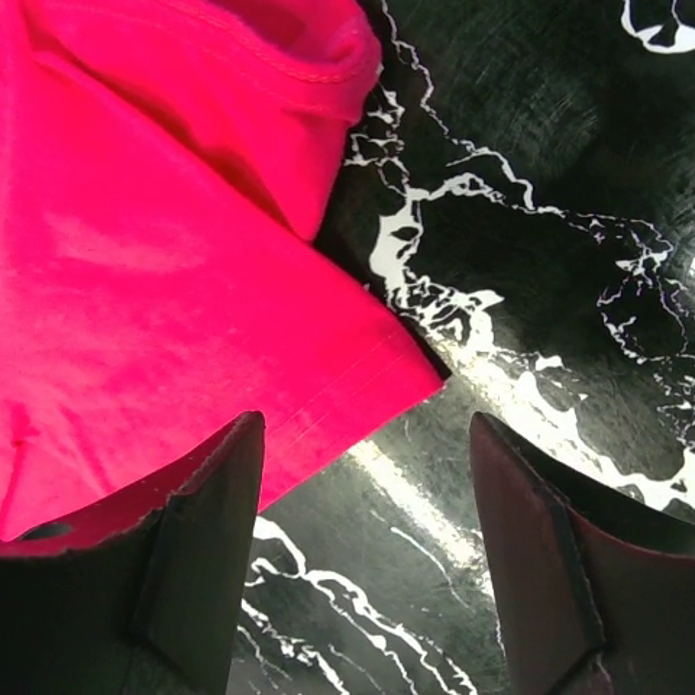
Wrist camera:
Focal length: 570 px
Determine whether the red cloth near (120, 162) is within 10 inches of the end-effector fingertips.
[A] No
[B] Yes
B
